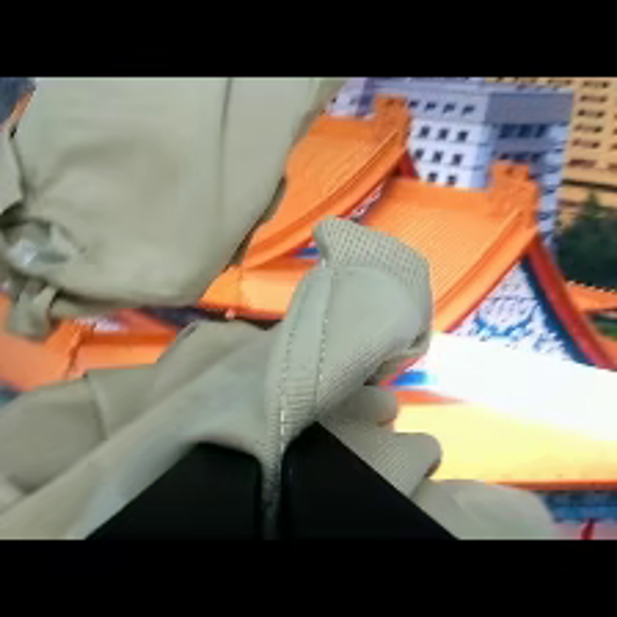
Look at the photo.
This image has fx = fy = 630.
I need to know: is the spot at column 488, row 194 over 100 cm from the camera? No
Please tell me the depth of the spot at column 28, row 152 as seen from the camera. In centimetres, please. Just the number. 64.4
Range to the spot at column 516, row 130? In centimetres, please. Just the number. 60.6
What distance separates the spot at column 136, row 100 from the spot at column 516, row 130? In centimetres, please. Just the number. 36.9
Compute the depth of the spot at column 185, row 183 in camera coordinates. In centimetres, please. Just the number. 61.7
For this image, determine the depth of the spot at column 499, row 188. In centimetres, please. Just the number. 58.4
